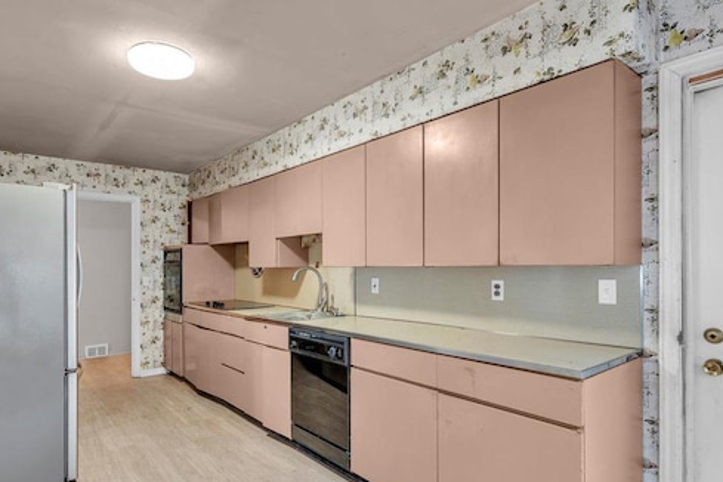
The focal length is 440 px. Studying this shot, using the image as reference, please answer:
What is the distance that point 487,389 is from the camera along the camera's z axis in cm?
187

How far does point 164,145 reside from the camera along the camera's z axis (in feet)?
13.6

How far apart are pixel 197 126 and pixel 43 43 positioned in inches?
56.3

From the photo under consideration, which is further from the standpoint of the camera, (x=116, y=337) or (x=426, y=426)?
(x=116, y=337)

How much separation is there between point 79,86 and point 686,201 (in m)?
3.35

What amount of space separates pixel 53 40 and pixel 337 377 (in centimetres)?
237

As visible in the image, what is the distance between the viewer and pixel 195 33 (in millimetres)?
2216

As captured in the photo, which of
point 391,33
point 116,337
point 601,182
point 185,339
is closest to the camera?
point 601,182

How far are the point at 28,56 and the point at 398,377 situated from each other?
264cm

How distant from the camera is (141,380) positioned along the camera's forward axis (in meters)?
4.71

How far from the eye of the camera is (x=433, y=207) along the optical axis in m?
2.50

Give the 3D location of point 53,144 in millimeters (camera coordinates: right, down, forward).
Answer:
(-2883, -905, 3967)

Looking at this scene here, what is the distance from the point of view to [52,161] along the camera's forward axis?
443 centimetres

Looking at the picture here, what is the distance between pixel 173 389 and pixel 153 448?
5.12 feet

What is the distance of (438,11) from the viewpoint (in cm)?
216

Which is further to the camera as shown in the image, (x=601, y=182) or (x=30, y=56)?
(x=30, y=56)

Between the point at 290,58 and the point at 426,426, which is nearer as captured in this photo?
the point at 426,426

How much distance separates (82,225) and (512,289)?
227 inches

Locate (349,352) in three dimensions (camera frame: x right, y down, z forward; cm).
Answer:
(-8, 65, 253)

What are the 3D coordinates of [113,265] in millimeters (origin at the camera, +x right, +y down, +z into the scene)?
(-3571, 352, 6057)

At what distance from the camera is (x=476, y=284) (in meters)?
2.65

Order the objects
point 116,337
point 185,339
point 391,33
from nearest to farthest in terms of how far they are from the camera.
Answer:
point 391,33 < point 185,339 < point 116,337

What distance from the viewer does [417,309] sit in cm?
297
